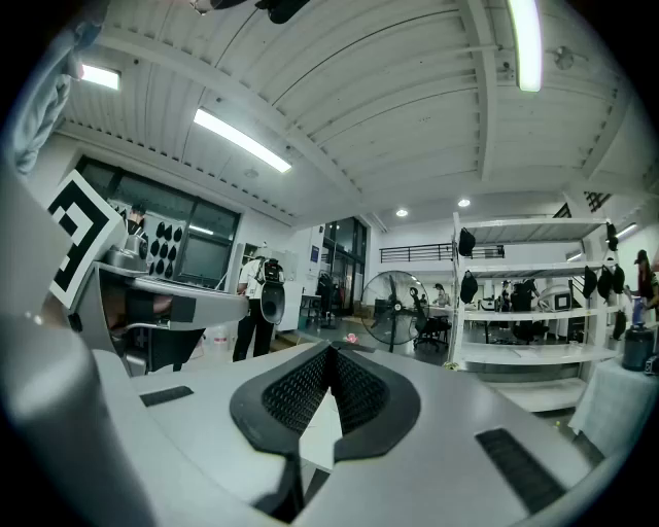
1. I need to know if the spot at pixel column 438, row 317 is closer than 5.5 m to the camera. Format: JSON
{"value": true}
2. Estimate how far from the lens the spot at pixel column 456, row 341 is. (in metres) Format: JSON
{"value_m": 1.05}
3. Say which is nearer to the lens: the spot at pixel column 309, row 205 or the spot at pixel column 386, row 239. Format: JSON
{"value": "spot at pixel column 309, row 205"}
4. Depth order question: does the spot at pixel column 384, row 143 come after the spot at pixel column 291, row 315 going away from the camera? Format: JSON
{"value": false}
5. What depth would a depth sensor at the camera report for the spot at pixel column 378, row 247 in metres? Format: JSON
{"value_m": 7.86}
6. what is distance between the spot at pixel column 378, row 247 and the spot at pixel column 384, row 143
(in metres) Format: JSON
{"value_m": 6.60}
